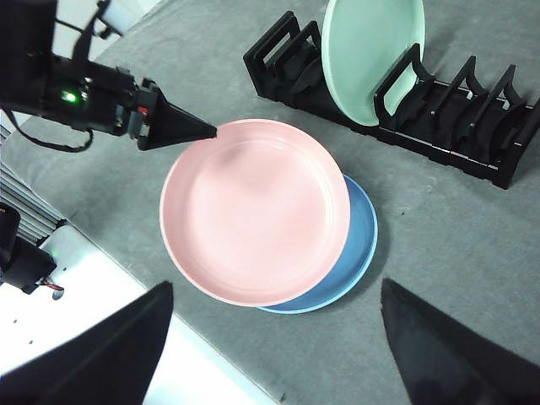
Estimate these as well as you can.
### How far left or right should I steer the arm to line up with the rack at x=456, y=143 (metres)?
0.217 metres right, more or less.

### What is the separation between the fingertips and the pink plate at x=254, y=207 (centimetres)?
The pink plate at x=254, y=207 is 30.2 centimetres away.

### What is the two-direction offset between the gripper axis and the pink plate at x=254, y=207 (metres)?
The alignment correction needed for the pink plate at x=254, y=207 in the tool frame is 0.025 metres left and 0.087 metres down.

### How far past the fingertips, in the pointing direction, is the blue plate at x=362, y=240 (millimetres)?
It's 289 millimetres.

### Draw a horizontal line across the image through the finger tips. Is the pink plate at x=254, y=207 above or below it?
The pink plate at x=254, y=207 appears above the finger tips in the image.

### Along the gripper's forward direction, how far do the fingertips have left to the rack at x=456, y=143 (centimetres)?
I'd say 35.3 centimetres.

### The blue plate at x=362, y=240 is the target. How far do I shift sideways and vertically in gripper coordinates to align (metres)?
Move the gripper 0.099 metres right and 0.130 metres down.

